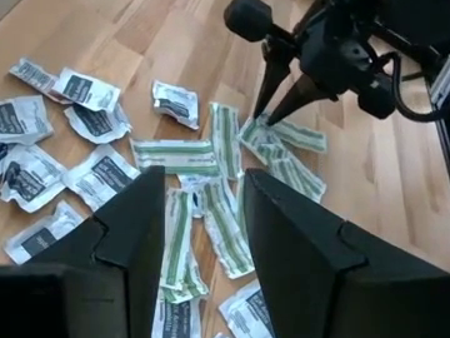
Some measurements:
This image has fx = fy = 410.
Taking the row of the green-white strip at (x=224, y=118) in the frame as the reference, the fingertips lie below it.
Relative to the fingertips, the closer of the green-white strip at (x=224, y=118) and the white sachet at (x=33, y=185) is the white sachet.
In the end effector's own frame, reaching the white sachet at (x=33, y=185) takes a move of 0.112 m left, 0.087 m down and 0.163 m forward.
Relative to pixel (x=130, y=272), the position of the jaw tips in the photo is higher.
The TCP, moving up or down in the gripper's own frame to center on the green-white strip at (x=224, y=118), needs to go 0.087 m down.
